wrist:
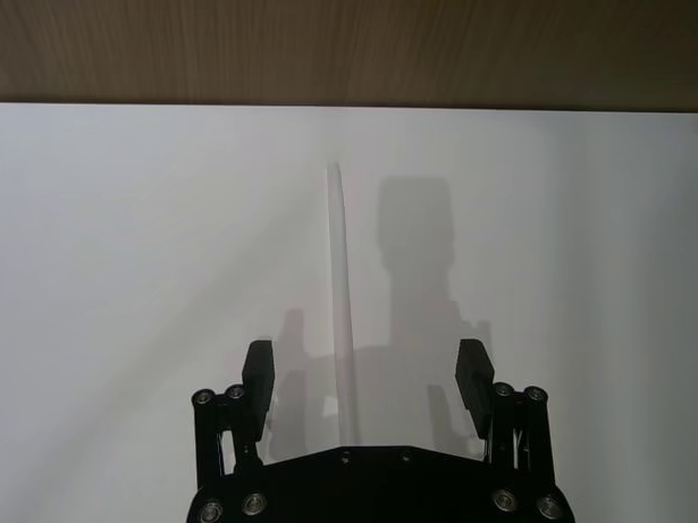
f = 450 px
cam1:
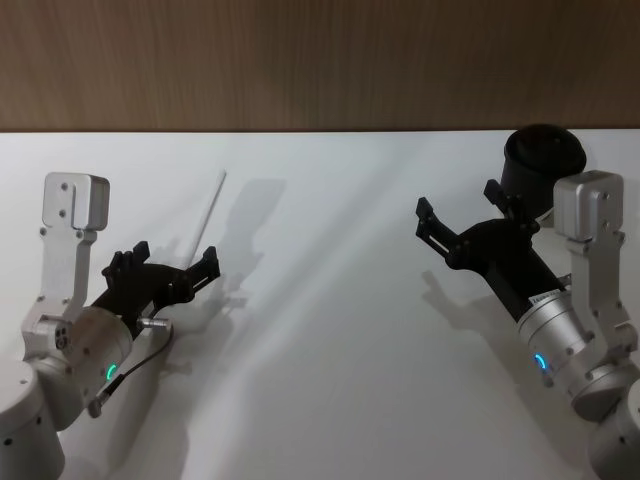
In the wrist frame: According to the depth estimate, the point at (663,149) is 43 centimetres from the camera.
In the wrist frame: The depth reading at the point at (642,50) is 42 centimetres.
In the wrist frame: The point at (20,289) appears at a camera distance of 23 centimetres.
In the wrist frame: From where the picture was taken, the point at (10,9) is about 27 centimetres away.
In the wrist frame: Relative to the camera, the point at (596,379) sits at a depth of 24 centimetres.
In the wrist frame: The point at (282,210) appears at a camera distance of 29 centimetres.
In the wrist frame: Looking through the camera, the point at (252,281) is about 25 centimetres away.
